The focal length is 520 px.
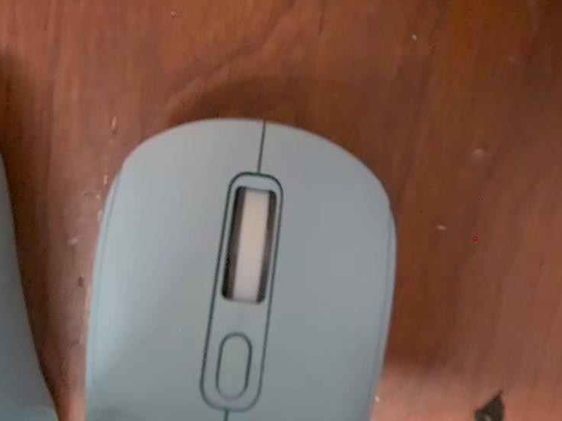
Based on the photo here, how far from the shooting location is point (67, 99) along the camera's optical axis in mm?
113

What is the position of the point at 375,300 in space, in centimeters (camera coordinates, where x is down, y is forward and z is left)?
(1.6, 10.1, -1.8)

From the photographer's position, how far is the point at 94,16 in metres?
0.109

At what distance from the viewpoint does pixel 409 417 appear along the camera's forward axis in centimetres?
13.1

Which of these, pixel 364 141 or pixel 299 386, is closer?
pixel 299 386

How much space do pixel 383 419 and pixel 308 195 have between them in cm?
6.3

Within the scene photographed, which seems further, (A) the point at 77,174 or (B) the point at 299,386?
(A) the point at 77,174

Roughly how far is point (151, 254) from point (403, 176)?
58 mm

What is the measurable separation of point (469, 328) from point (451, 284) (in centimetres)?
1.2

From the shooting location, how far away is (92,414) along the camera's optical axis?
9.7 cm

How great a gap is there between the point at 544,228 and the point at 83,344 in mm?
112

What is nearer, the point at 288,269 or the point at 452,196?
the point at 288,269

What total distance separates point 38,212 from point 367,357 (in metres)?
0.078

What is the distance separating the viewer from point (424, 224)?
0.120 meters

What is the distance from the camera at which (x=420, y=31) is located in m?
0.110

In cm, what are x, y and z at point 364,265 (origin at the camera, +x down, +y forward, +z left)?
(1.0, 10.1, -1.6)

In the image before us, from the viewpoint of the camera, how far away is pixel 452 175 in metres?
0.118

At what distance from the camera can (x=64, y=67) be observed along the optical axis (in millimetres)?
112

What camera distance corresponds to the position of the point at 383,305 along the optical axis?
0.102m

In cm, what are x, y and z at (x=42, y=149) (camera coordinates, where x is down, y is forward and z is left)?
(-1.3, 11.6, 5.3)
